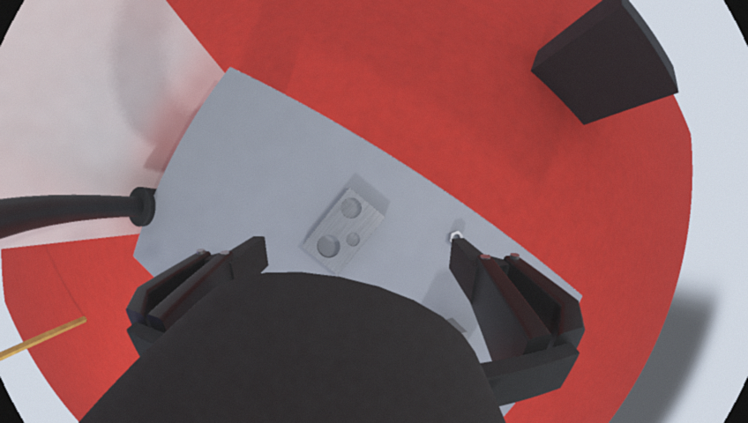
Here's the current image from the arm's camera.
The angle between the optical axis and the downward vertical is 6°.
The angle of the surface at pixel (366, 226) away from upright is 90°.
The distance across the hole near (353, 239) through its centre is 2.5 cm.
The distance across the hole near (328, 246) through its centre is 4.2 cm.
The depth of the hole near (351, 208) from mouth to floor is 1.3 cm.
